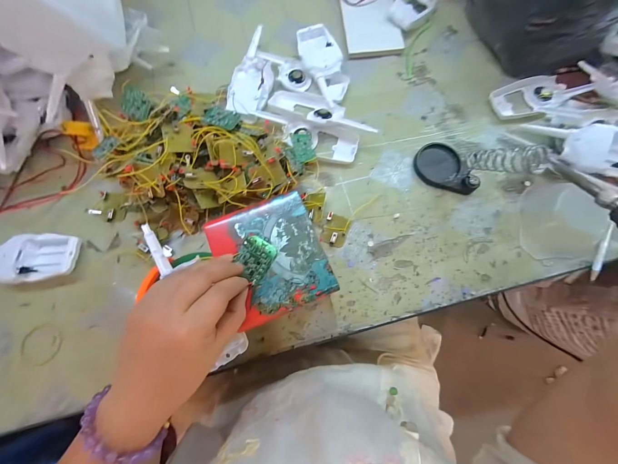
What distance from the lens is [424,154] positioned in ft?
1.28

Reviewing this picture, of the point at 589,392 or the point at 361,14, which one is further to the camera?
the point at 361,14

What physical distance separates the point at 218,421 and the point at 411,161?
0.45 metres

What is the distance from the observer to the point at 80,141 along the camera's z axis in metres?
0.38

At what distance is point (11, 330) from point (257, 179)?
36.7 cm

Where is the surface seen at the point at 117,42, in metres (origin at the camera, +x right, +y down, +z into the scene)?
(-0.238, -0.234, 0.325)

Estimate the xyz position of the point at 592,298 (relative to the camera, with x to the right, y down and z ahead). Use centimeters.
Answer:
(69.2, 16.1, 64.0)

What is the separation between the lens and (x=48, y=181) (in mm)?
383

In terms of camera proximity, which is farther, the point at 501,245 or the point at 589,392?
the point at 501,245

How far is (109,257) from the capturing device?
356mm

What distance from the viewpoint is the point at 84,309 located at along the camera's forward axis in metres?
0.34

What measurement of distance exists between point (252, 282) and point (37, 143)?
0.41 metres

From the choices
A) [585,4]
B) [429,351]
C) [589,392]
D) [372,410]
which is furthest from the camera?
[429,351]

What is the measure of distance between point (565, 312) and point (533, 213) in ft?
1.89

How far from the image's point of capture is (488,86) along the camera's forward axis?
1.395 ft

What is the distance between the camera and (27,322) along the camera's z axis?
13.19 inches

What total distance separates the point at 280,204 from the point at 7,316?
15.15 inches

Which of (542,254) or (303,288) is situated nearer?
(303,288)

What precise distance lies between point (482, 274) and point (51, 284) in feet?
1.86

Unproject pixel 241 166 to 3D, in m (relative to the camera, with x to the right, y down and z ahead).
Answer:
(-0.086, -0.085, 0.339)

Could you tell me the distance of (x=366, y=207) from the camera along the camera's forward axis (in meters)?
0.38

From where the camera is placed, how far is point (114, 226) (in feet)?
1.20

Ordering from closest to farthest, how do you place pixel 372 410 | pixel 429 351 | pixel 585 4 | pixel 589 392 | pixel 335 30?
1. pixel 589 392
2. pixel 372 410
3. pixel 585 4
4. pixel 335 30
5. pixel 429 351
